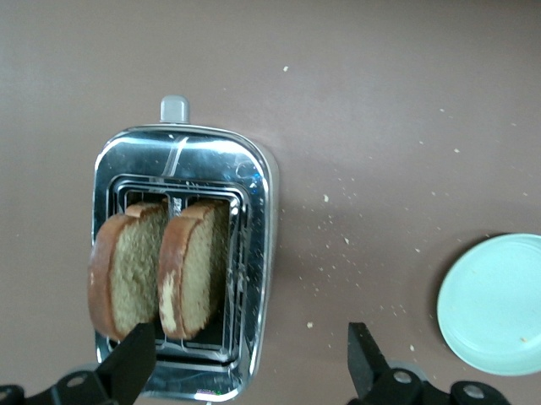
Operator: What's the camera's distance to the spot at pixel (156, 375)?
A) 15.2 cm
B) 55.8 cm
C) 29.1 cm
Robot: C
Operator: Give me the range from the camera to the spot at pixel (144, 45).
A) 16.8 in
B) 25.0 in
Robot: A
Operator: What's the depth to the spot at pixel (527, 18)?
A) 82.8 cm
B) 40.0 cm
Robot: B
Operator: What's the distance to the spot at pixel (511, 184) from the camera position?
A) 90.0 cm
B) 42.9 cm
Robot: B
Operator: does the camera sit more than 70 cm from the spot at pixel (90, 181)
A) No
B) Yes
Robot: A
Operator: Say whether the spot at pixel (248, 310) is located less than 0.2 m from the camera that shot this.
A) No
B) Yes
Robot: A
